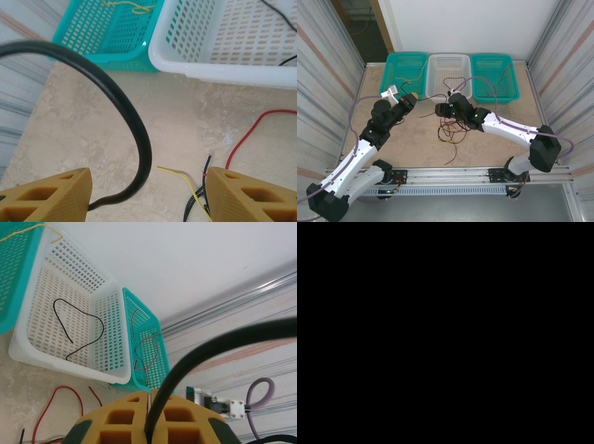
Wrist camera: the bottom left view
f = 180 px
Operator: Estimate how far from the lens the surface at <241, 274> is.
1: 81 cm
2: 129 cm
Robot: 1: 81 cm
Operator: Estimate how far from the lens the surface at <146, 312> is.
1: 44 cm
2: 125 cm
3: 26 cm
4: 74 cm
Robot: 4: 74 cm
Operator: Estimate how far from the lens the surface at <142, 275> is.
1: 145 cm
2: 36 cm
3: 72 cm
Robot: 3: 72 cm
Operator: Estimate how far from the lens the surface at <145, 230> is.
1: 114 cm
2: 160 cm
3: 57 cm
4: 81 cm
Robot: 3: 57 cm
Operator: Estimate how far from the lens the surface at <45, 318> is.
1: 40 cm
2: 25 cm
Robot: 1: 40 cm
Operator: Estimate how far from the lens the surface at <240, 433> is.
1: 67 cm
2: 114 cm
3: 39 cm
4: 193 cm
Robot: 1: 67 cm
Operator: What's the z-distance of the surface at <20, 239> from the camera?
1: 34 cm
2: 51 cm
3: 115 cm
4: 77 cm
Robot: 1: 34 cm
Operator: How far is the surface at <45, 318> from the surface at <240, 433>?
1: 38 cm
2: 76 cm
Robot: 2: 76 cm
